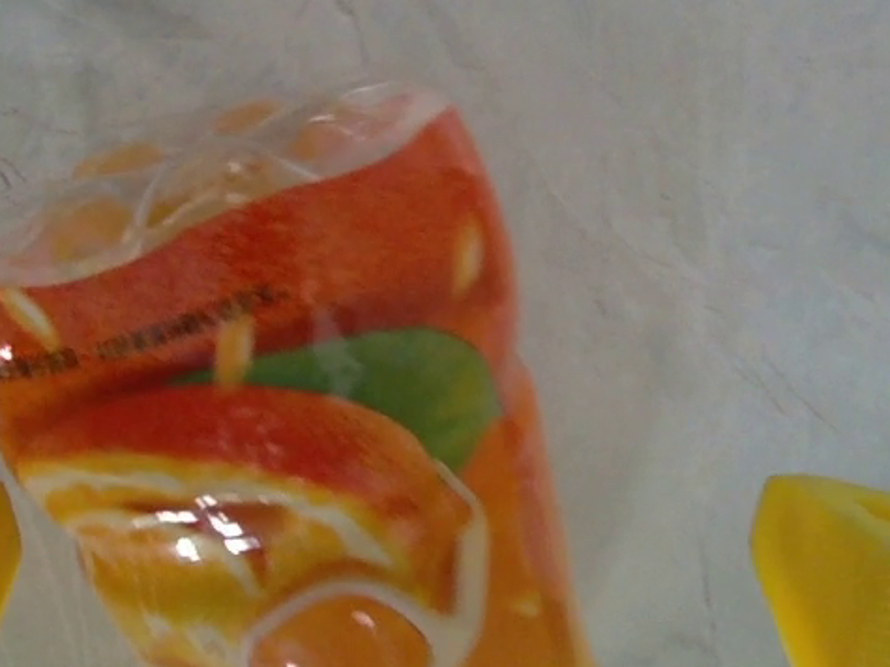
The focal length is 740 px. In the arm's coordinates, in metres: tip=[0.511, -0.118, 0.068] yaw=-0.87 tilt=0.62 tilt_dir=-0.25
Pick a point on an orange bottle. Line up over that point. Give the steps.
Orange bottle: pixel (240, 334)
Going straight down, the gripper lands at: (383, 516)
Gap right in the picture ~ -0.025 m
Gap up in the picture ~ 0.030 m
Picture right, in the arm's axes = (cos(yaw), sin(yaw)) = (cos(-0.87), sin(-0.87)) = (0.645, -0.764)
Picture up, in the arm's axes = (-sin(yaw), cos(yaw)) = (0.764, 0.645)
Move = gap right * picture right + gap up * picture up = -0.025 * (0.645, -0.764) + 0.030 * (0.764, 0.645) = (0.007, 0.038) m
Target = tip + move = (0.511, -0.118) + (0.007, 0.038) = (0.518, -0.080) m
Length of the move = sqrt(0.007**2 + 0.038**2) = 0.039 m
Lined up to begin with (within 0.02 m)? 0.039 >= 0.02, so no
